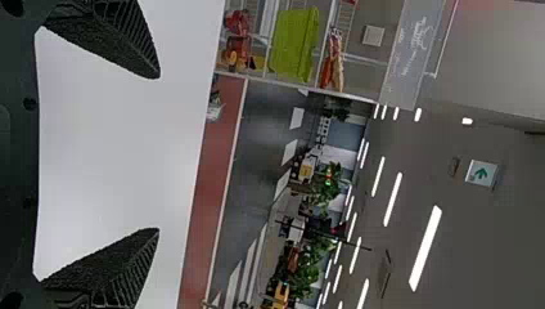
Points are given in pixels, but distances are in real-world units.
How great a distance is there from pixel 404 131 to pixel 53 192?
7368mm

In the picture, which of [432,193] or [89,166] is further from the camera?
[432,193]

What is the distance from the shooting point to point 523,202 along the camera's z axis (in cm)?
231.6

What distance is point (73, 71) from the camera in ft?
0.91

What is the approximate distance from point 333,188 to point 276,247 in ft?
8.09

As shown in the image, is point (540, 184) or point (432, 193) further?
point (432, 193)

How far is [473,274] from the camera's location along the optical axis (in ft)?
8.94

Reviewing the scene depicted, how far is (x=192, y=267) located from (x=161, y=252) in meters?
2.69

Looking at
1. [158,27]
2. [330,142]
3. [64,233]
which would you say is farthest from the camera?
[330,142]

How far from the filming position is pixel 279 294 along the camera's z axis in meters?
7.78

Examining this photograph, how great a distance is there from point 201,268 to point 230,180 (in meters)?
1.05

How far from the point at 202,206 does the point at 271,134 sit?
2.33 meters

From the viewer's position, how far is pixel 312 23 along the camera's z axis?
4.665 ft

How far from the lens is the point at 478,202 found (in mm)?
2937

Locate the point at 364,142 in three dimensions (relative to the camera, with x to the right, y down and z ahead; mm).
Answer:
(2765, -331, 8394)

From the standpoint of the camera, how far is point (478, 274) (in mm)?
2654

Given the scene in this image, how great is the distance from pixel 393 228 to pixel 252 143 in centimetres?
355.9

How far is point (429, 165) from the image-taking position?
4582 mm

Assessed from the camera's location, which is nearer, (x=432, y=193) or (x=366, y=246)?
(x=432, y=193)

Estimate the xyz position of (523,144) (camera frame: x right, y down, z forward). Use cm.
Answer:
(225.8, -7.6, 247.8)

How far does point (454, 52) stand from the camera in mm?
1819

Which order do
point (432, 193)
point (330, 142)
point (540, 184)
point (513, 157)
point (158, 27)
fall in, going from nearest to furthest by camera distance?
point (158, 27) → point (540, 184) → point (513, 157) → point (432, 193) → point (330, 142)

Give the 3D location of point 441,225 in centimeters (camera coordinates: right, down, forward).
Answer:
(222.3, 95.7, 363.6)
